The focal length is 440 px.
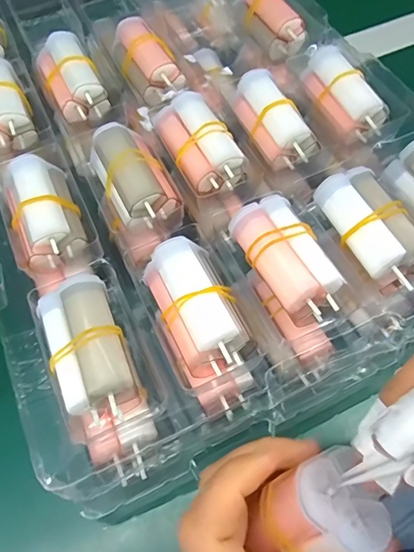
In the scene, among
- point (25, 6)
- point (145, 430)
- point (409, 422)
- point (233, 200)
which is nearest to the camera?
point (409, 422)

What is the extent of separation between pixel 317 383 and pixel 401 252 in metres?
0.082

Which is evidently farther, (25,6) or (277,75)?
(25,6)

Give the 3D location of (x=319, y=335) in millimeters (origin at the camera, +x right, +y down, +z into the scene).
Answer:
(61, 33, 240)

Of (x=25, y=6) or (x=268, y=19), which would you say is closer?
(x=268, y=19)

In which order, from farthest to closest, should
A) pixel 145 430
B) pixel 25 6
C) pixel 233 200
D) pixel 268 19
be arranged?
pixel 25 6
pixel 268 19
pixel 233 200
pixel 145 430

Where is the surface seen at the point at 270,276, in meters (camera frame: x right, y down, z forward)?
(0.032, 0.000, 0.223)

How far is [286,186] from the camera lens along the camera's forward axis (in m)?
0.296

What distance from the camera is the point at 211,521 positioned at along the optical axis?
145mm

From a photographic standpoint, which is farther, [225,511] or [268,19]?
[268,19]

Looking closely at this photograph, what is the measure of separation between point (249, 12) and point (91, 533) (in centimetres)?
36.1

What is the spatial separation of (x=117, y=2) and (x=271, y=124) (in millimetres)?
234

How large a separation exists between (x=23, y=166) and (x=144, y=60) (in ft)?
0.377

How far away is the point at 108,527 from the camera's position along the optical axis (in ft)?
0.739

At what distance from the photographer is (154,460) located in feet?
0.733

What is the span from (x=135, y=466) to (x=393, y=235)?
6.82 inches

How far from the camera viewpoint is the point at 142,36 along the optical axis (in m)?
0.309

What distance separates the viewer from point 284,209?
238 millimetres

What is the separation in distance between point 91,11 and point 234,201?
0.239m

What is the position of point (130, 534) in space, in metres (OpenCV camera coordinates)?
(-0.039, 0.132, 0.226)

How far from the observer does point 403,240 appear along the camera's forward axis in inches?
8.72

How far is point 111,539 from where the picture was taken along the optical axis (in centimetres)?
22.4

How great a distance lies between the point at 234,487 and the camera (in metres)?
0.153
